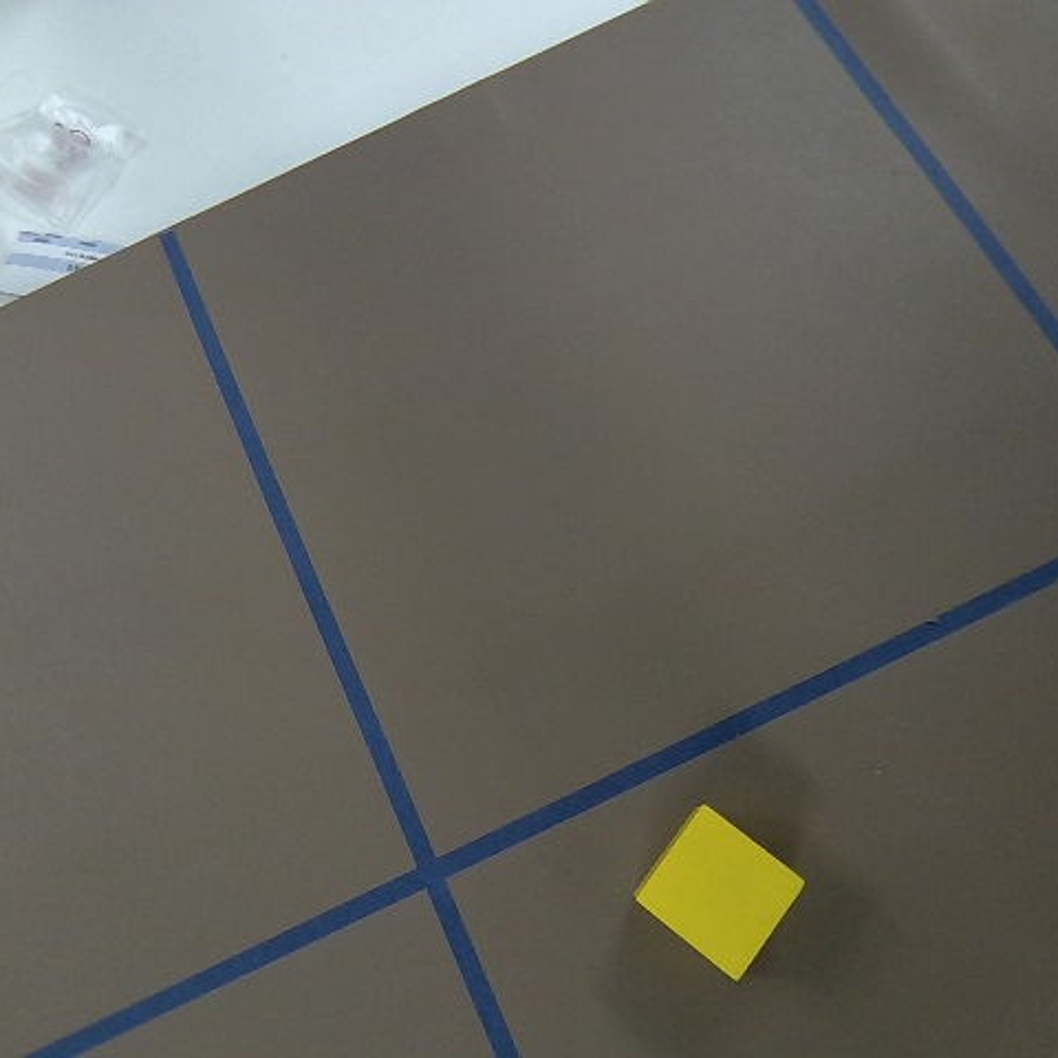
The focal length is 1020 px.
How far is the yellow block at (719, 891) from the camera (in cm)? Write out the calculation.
True span ≈ 4.8 cm
Opposite edges: (685, 937), (755, 843)
Apparent span = √((755 − 685)² + (937 − 843)²) = 117 px
Distance from the camera = focal length × true span / apparent span = 1020 × 4.8 / 117 = 41.8 cm
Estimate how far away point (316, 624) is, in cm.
53.0
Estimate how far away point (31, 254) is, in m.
0.748
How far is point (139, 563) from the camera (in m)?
0.553
